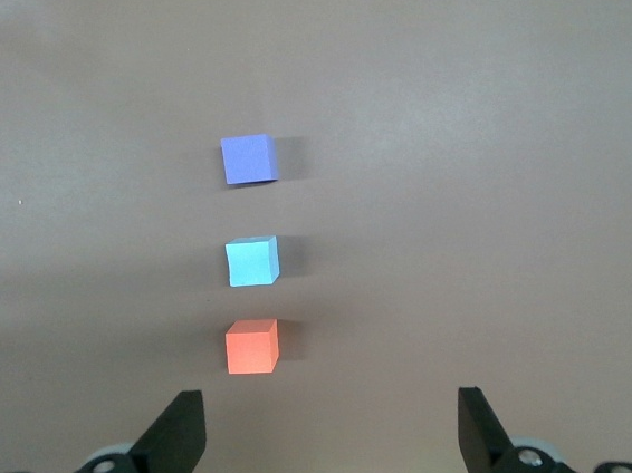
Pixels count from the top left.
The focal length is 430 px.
From the image, the width of the blue block @ <254, 266> is estimated at 2.6 inches.
The true width of the orange block @ <251, 338> is 2.7 inches.
